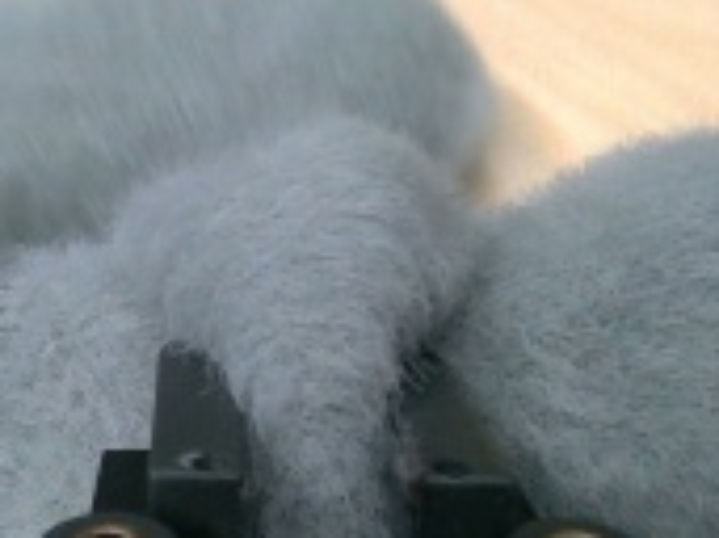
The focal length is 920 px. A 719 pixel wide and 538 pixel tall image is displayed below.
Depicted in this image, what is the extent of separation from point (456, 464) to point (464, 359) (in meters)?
0.03

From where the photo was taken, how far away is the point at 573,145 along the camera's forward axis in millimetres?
209

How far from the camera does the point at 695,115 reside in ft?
0.69

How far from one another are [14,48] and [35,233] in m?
0.04

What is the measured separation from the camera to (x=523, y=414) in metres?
0.10

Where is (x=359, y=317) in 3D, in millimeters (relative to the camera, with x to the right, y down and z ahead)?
(0, 5, 96)

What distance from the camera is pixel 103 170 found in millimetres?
180

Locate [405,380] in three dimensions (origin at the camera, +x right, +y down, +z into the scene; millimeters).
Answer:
(4, 12, 97)

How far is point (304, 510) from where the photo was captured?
0.277 ft

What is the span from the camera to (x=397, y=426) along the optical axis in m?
0.09

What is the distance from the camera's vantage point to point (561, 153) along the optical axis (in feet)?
0.68

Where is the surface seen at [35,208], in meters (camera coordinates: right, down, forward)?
(-0.066, -0.013, 0.179)

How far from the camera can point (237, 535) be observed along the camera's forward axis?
76 millimetres

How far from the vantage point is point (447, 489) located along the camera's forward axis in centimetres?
7.8
